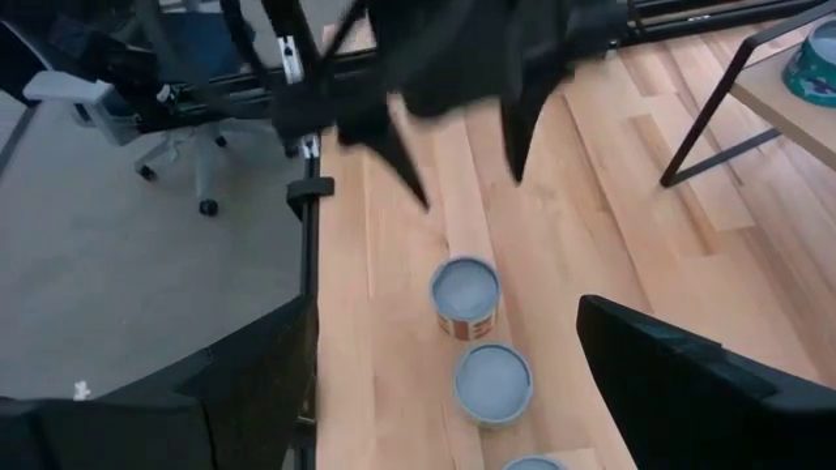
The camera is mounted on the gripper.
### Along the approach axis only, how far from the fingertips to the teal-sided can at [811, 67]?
Around 246 mm forward.

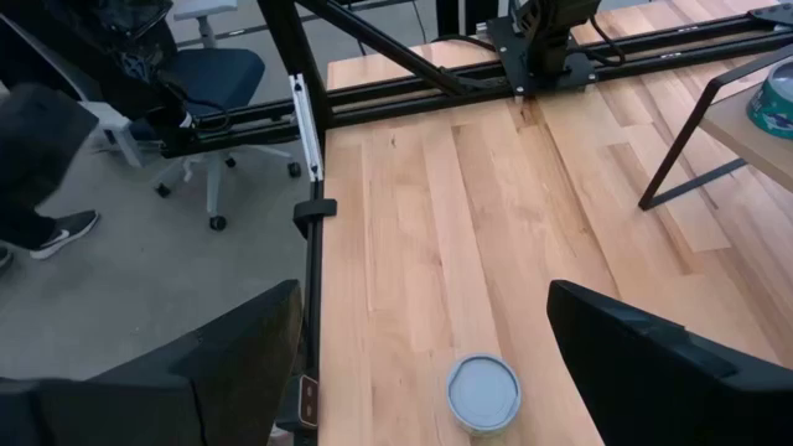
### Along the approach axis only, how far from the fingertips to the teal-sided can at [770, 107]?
Around 251 mm forward.

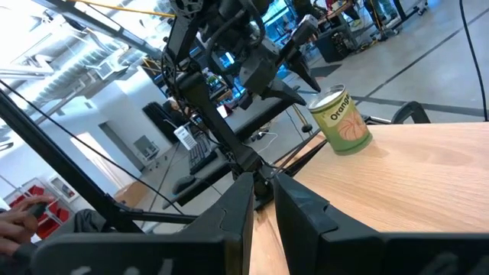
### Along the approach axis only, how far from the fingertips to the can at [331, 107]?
Around 300 mm forward.

